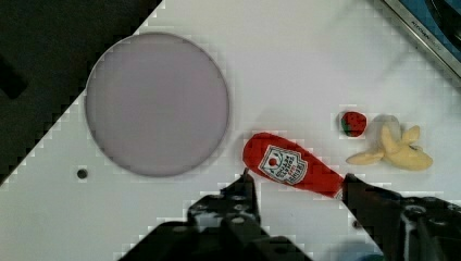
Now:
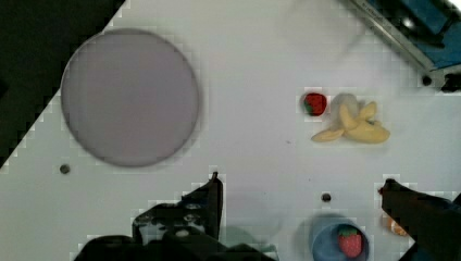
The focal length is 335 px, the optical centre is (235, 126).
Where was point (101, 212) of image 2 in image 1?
[37, 179]
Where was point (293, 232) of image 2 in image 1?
hidden
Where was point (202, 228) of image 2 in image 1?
on the gripper
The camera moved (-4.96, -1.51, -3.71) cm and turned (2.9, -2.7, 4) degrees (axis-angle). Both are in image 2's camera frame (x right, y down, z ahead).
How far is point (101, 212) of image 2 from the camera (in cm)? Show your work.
Same point in image 1: (37, 179)
Lens distortion: small
Without the rotation = (37, 179) rotated by (-2.9, 2.7, -4) degrees = (60, 208)
Disparity in x = 60 − 101 = -41 px
Pixels from centre = 60 − 235 = -175 px
Depth = (focal length × move right − pixels from centre × move ahead) / disparity = (335 × (-4.96) − (-175) × (-3.71)) / (-41) = (-1661.6 − 649.25) / (-41) = -2310.85 / (-41) = 56.4 cm
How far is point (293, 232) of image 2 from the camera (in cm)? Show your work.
Same point in image 1: hidden, so can't triangulate
Depth by eye ≈ 58.3 cm
